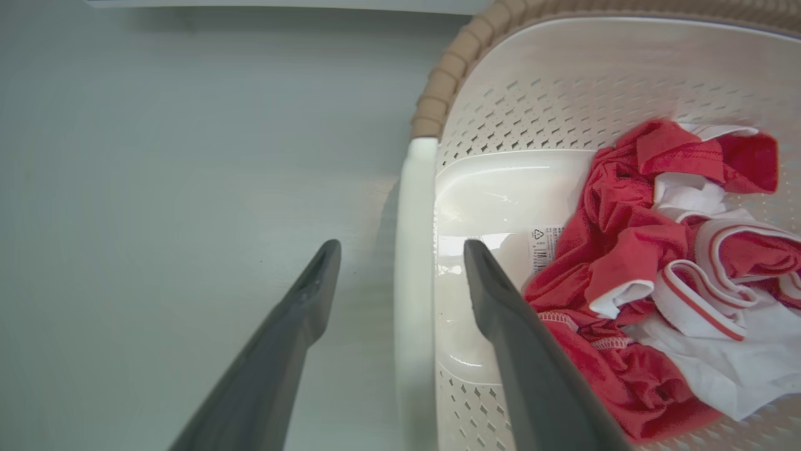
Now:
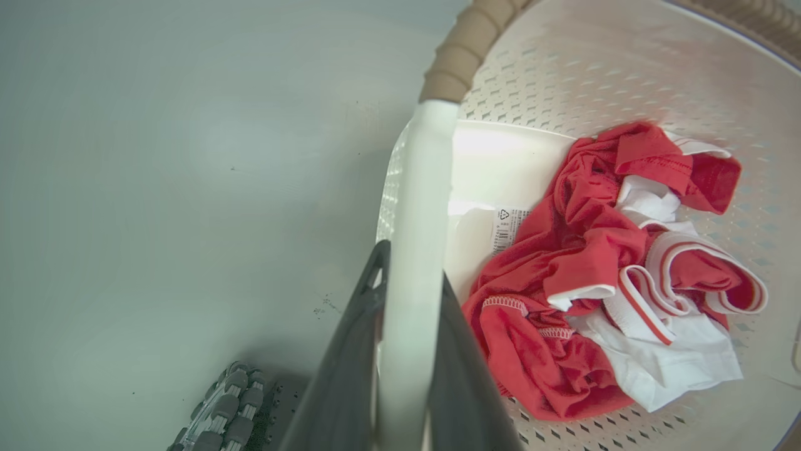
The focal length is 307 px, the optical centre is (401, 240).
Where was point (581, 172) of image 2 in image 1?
moved
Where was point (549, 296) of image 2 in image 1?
moved
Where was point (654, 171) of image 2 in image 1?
moved
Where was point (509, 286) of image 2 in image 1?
moved
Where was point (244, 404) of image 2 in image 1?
out of view
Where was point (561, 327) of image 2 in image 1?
moved
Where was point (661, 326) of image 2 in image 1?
moved
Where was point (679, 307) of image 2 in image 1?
moved
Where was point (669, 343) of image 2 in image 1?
moved
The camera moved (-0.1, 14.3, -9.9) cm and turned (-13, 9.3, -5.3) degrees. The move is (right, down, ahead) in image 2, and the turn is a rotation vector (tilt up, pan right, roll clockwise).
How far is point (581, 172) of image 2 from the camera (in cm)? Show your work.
Match in image 1: it moved, so can't triangulate
Depth ≈ 20.1 cm
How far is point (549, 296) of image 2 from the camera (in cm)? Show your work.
Match in image 1: it moved, so can't triangulate
Depth ≈ 17.6 cm
